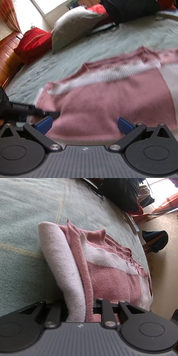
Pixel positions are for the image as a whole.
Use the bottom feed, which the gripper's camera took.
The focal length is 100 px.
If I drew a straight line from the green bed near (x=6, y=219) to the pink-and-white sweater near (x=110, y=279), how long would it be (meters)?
approx 0.195 m
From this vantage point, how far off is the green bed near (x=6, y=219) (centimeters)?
That's 9.1 cm.
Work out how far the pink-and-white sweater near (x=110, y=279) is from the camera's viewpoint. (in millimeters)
It's roughly 184 mm from the lens.
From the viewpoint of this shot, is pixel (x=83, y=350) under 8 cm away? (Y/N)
Y
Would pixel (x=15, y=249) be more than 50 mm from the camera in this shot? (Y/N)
Y
